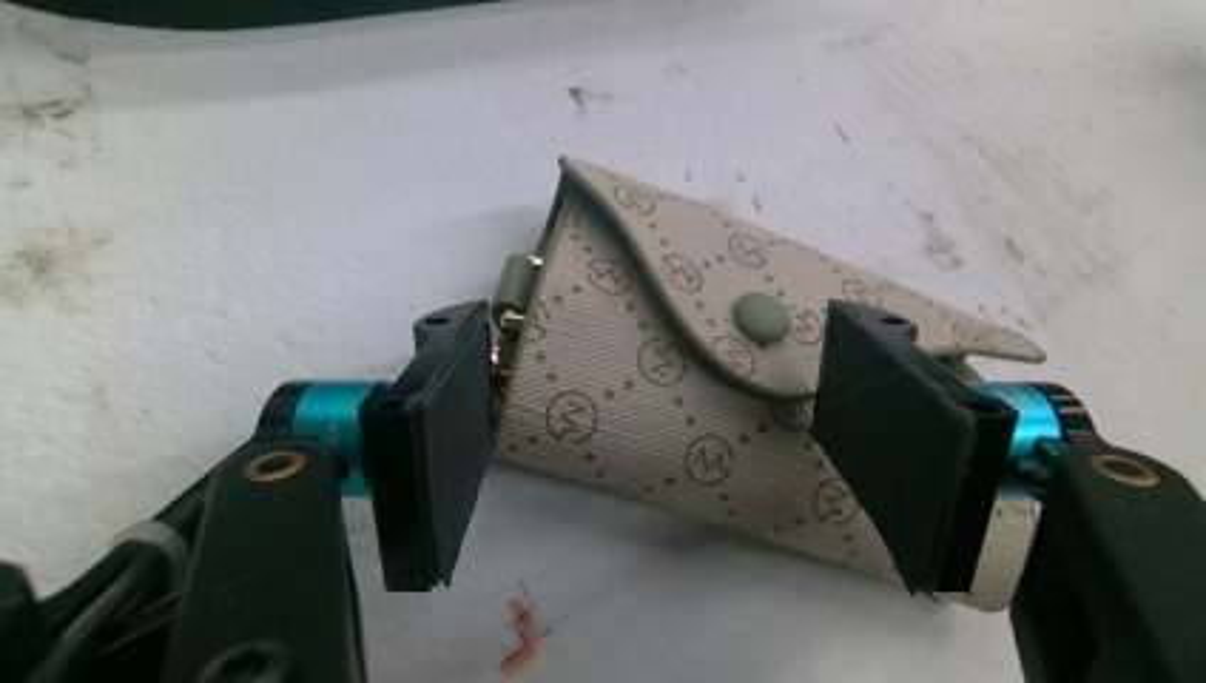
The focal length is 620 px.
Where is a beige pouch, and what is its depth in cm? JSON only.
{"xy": [655, 408], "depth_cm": 11.6}
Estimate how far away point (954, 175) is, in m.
0.21
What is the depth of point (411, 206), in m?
0.14
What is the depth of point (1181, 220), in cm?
24.2
